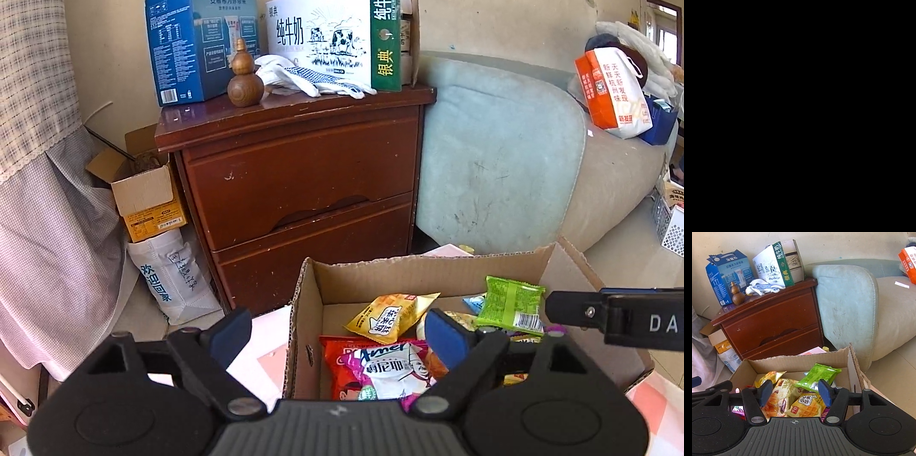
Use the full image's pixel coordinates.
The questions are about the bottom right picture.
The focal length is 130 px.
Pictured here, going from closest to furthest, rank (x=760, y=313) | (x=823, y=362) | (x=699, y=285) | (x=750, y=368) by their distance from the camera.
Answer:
(x=823, y=362) < (x=750, y=368) < (x=760, y=313) < (x=699, y=285)

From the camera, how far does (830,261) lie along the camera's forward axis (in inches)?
32.70

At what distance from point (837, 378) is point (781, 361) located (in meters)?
0.15

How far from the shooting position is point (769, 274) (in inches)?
21.61

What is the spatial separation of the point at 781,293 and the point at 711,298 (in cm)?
60.7

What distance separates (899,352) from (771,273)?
34.42 inches

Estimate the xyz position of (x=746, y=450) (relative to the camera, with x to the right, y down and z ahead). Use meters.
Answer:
(-0.021, 0.040, 0.032)

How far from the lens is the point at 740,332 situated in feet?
1.69

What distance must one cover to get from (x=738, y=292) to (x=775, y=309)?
17.9 centimetres

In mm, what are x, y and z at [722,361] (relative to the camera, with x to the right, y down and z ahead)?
(-502, 101, 679)

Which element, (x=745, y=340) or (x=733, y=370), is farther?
(x=733, y=370)

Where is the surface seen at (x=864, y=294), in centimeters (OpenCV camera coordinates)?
(16.4, -13.4, 30.0)

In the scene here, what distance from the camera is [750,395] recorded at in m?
0.08

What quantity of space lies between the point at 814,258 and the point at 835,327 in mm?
616

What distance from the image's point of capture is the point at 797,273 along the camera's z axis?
47.6cm

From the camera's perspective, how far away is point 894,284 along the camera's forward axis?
0.69 metres

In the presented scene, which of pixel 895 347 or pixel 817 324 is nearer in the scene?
pixel 895 347

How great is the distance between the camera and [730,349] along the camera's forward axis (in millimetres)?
659

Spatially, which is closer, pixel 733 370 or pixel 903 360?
pixel 903 360

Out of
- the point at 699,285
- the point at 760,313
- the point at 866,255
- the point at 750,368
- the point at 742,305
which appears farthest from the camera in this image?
the point at 866,255

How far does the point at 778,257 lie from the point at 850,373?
46.0 cm

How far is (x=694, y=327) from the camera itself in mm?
518

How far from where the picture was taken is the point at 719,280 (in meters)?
0.49
